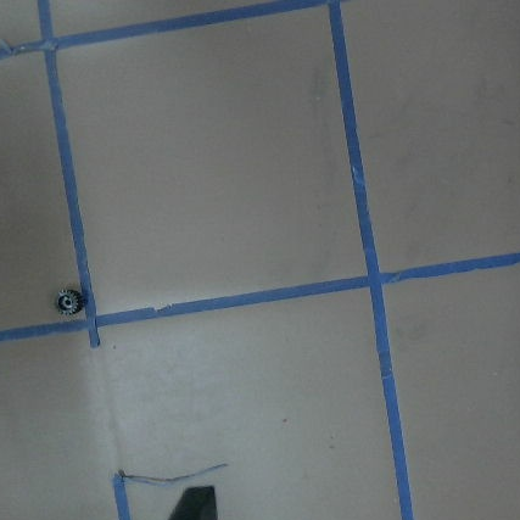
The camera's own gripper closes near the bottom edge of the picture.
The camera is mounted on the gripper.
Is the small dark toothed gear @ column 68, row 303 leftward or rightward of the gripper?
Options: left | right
left
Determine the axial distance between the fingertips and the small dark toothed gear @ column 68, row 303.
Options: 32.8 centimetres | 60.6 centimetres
32.8 centimetres
